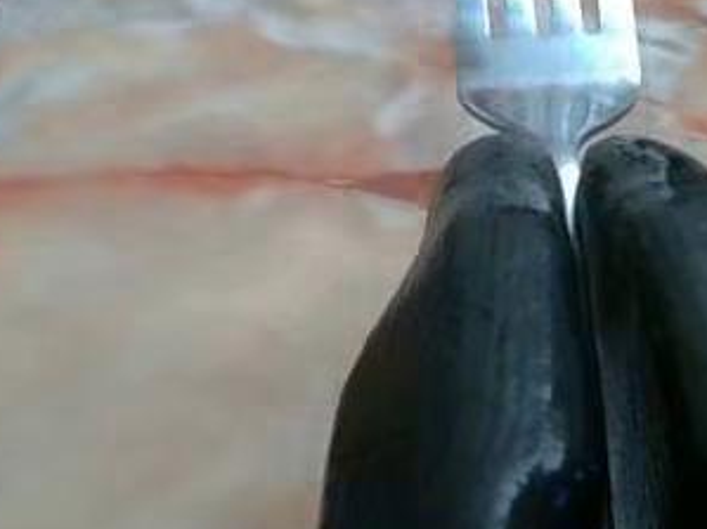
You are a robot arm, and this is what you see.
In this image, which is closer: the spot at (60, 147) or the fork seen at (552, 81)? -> The fork seen at (552, 81).
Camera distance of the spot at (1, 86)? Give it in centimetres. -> Roughly 31.8 cm.
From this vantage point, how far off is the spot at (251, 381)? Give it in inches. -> Roughly 8.4 in.
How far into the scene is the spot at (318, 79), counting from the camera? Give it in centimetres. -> Roughly 30.5 cm.
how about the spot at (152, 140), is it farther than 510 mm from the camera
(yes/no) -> No.
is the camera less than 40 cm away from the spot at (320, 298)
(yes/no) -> Yes.
